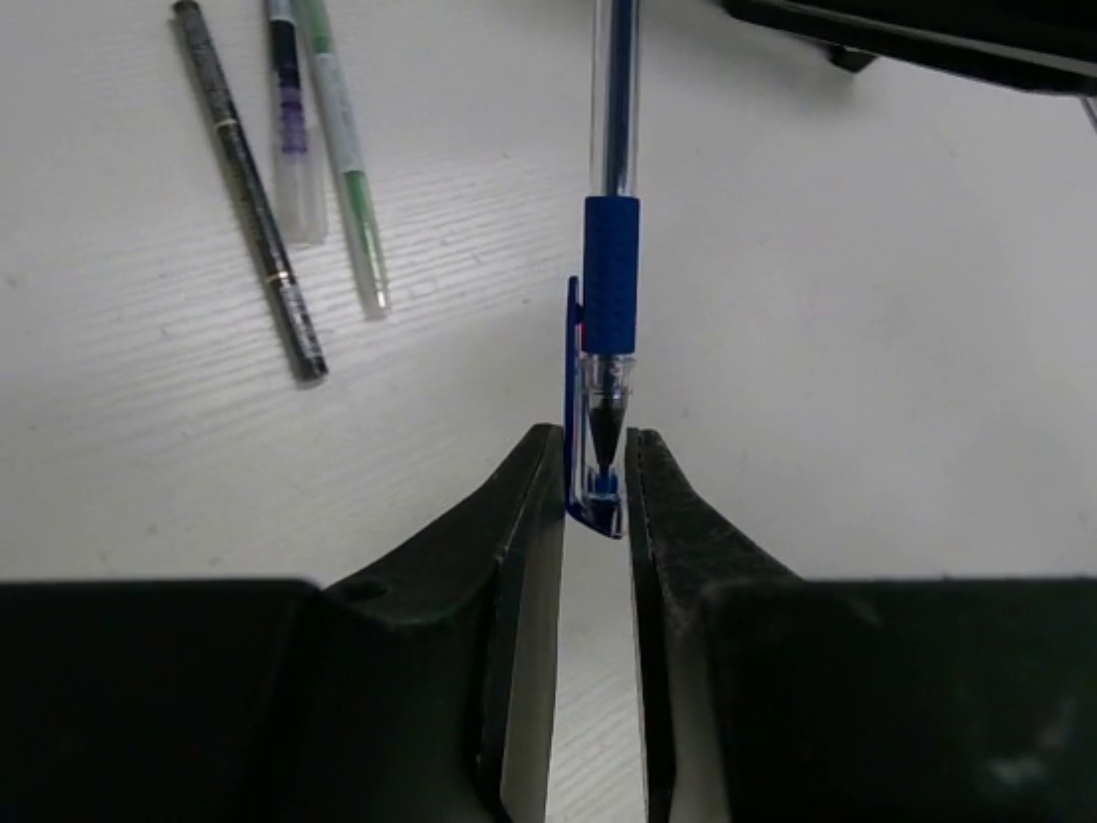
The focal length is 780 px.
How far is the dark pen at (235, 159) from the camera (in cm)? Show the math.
Actual size ≈ 14.3 cm
Edges: (180, 3), (314, 381)
Size in pixels = √((314 - 180)² + (381 - 3)²) = 401 px
Depth = focal length · actual size / size in pixels = 780 · 14.3 / 401 = 27.8 cm
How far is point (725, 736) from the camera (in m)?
0.036
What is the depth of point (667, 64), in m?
0.381
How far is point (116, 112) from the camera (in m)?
0.255
